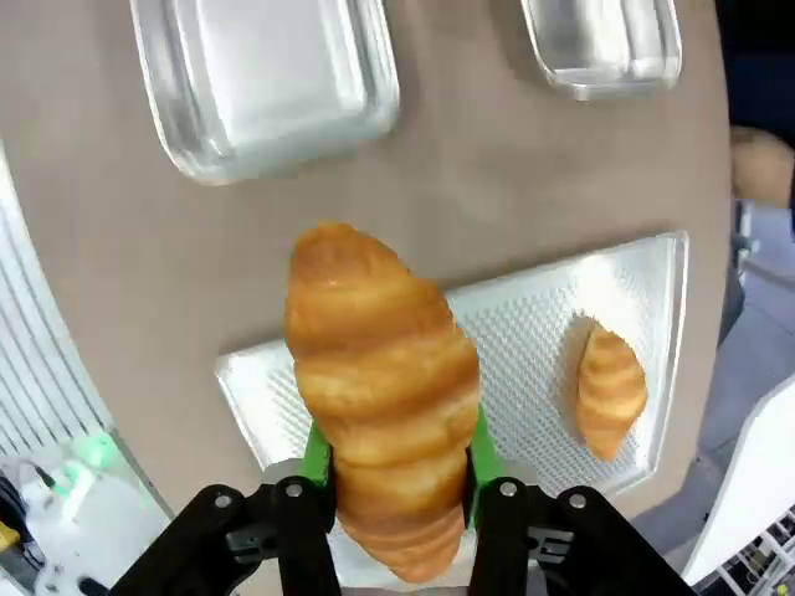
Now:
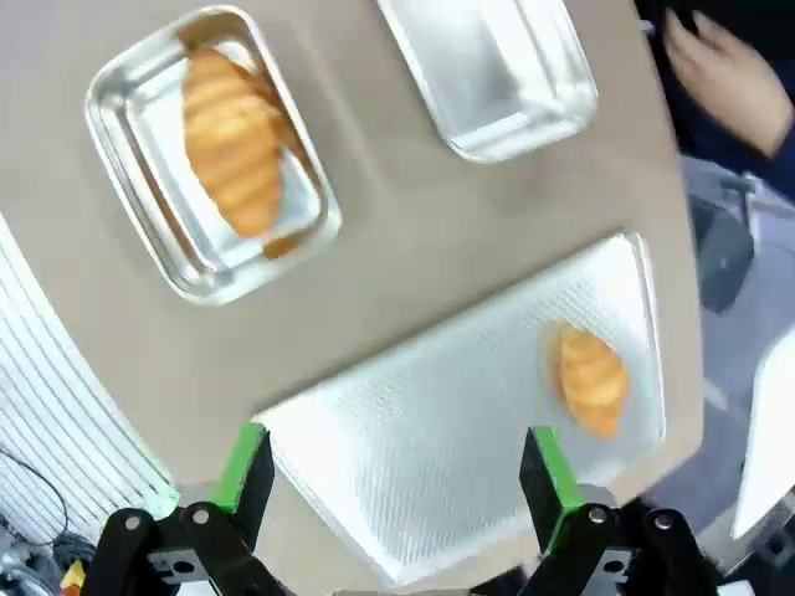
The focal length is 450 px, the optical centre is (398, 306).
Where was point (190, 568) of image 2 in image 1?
on the gripper
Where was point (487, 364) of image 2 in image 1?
[506, 345]
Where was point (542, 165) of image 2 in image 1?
[611, 134]
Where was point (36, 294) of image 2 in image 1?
out of view
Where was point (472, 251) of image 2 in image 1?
[522, 207]
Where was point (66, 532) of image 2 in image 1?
out of view
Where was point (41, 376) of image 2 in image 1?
out of view
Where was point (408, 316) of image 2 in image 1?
[433, 265]
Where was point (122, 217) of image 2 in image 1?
[120, 69]
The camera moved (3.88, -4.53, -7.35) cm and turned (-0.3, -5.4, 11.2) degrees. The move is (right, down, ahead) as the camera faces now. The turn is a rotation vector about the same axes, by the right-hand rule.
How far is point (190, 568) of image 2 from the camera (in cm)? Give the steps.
Same point in image 1: it moves with the camera, so can't triangulate
Depth: about 8.1 cm
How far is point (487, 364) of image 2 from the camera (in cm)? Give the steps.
Same point in image 1: (506, 345)
Lens distortion: small
Corrected for the turn = (506, 345) rotated by (0.3, 5.4, -11.2) degrees = (557, 317)
Parallax in x = 557 - 487 = 70 px
Pixels from centre = 557 - 398 = 159 px
Depth = (focal length * move right - pixels from centre * move ahead) / parallax = (450 * 3.88 - 159 * (-7.35)) / 70 = (1746 - (-1168.65)) / 70 = 2914.65 / 70 = 41.6 cm
